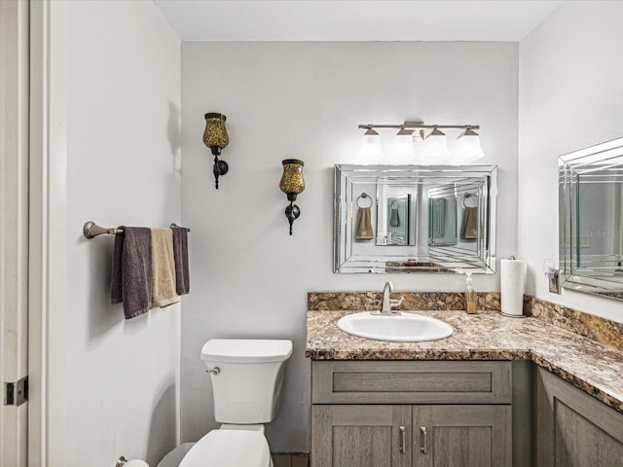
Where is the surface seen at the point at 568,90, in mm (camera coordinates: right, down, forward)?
(1157, -641, 1727)

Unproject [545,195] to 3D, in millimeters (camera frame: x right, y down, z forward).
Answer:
(1152, -189, 1891)

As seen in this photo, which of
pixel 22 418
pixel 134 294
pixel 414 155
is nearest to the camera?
pixel 22 418

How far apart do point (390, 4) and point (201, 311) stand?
1834 mm

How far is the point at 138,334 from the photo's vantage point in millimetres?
1662

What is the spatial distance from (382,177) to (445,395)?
1.14 metres

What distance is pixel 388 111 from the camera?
7.00 ft

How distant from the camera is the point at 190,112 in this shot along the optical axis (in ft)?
6.99

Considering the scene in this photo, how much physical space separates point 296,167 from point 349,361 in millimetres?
1010

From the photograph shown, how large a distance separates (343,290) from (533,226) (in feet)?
3.45

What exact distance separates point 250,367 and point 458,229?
134 centimetres

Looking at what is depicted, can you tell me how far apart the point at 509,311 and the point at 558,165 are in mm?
769

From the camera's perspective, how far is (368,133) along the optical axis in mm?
2059

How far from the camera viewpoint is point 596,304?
1.57m

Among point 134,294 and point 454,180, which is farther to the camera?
point 454,180

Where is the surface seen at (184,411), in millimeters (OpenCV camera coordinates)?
(-712, 995, 2152)

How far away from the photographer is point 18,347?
102cm

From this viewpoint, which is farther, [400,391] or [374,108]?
[374,108]

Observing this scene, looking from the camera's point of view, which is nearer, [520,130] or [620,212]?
[620,212]

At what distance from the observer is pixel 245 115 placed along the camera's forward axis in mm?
2131

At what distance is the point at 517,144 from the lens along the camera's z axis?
2143 mm

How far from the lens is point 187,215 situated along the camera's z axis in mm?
2131

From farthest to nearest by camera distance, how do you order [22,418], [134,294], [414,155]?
[414,155] → [134,294] → [22,418]
